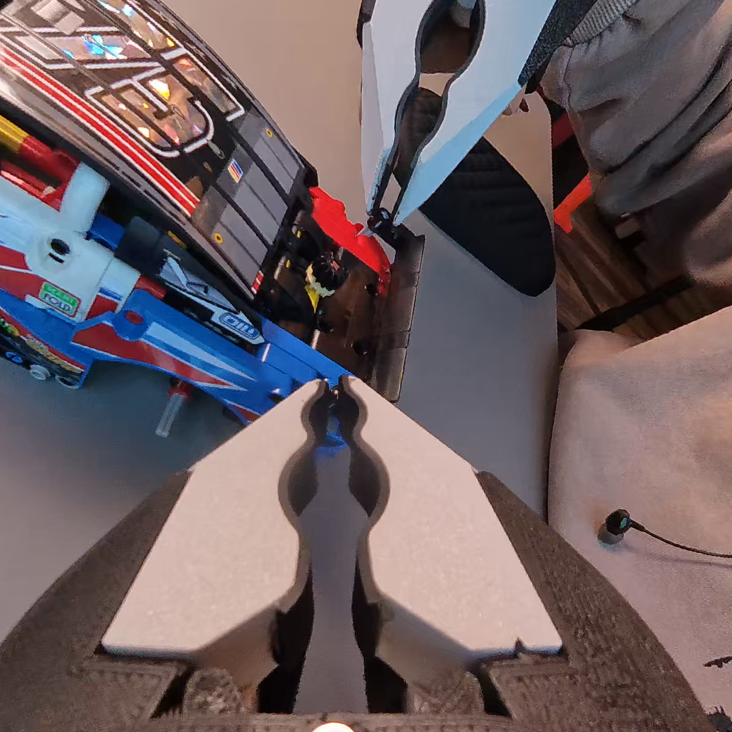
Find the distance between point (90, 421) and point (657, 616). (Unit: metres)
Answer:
0.280
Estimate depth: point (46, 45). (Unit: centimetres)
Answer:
12.2
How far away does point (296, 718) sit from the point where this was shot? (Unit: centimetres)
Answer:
4.7
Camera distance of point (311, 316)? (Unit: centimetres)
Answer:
17.4
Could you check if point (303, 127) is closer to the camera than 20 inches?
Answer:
yes
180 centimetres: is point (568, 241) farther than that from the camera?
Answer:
yes
